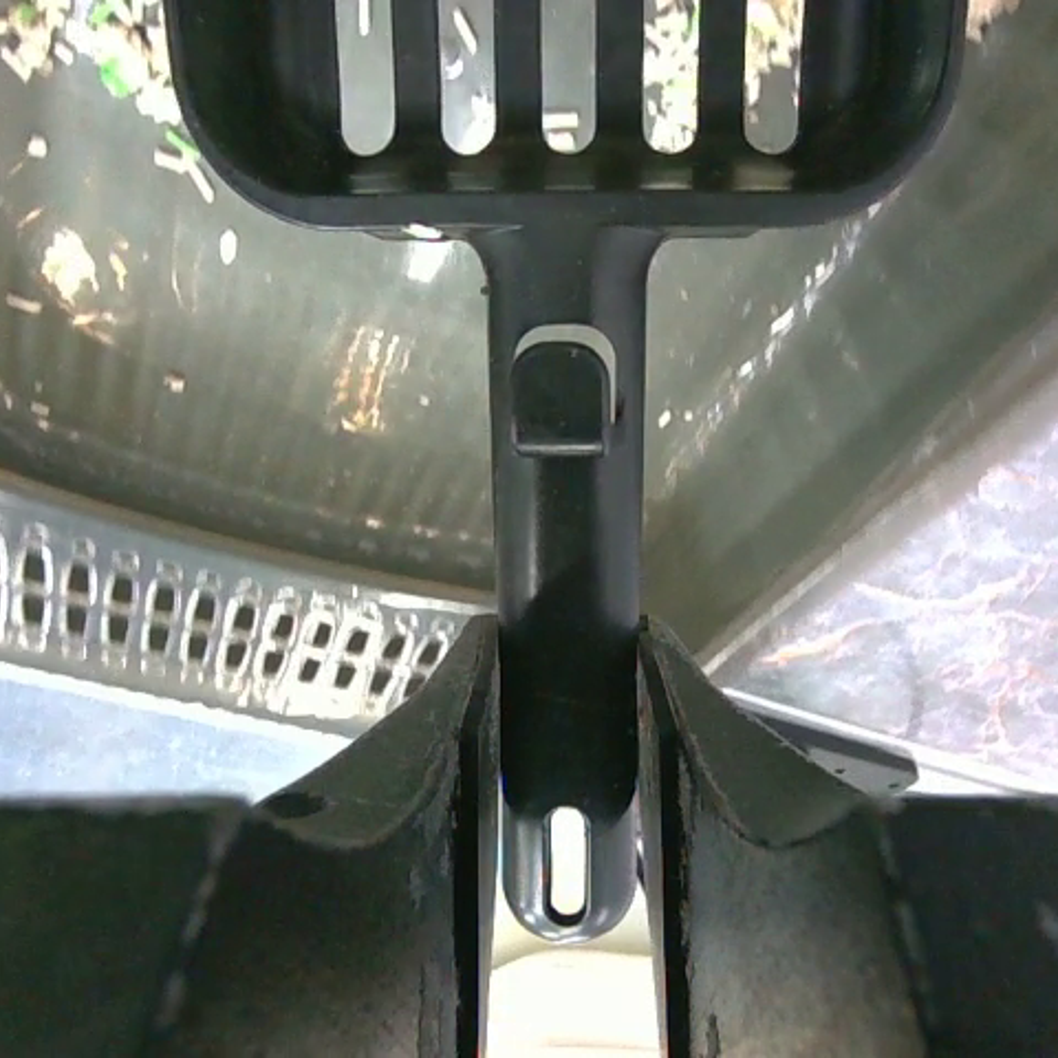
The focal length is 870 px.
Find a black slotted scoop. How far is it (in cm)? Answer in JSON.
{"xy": [565, 230], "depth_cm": 10.5}
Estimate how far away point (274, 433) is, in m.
0.266
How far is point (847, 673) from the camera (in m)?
0.392
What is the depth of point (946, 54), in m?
0.103
